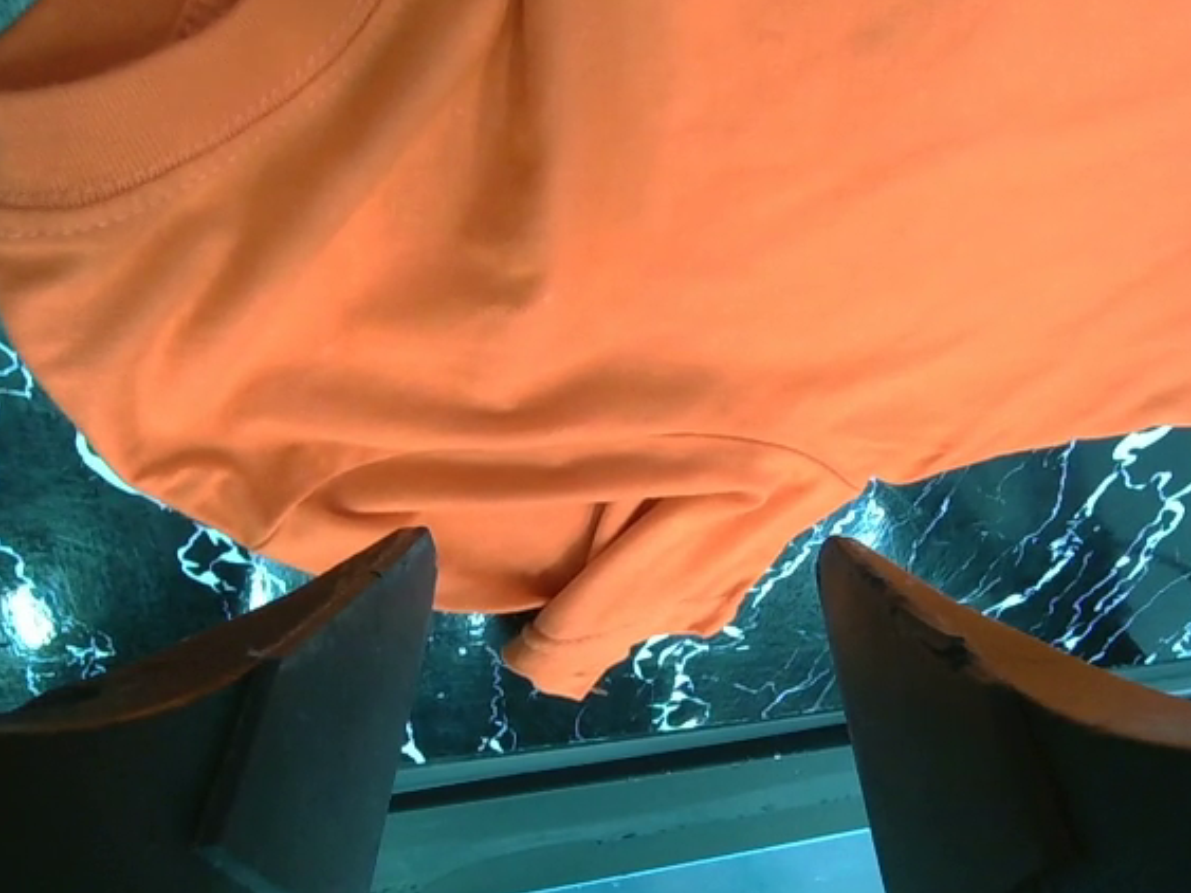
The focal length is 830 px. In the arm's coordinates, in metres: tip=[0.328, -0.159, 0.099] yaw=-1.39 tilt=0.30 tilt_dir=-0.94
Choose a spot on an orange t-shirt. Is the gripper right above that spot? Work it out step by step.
Orange t-shirt: pixel (572, 250)
Spot straight below the gripper: (544, 309)
Error right in the picture: about 0.008 m
Error up in the picture: about 0.015 m
Picture right, in the arm's axes = (cos(yaw), sin(yaw)) = (cos(-1.39), sin(-1.39)) = (0.180, -0.984)
Picture up, in the arm's axes = (-sin(yaw), cos(yaw)) = (0.984, 0.180)
Move = error right * picture right + error up * picture up = 0.008 * (0.180, -0.984) + 0.015 * (0.984, 0.180) = (0.016, -0.005) m
Goal = tip + move = (0.328, -0.159) + (0.016, -0.005) = (0.344, -0.164) m
Length of the move = sqrt(0.016^2 + (-0.005)^2) = 0.017 m
Lined up (within 0.02 m)? 0.017 < 0.02, so yes
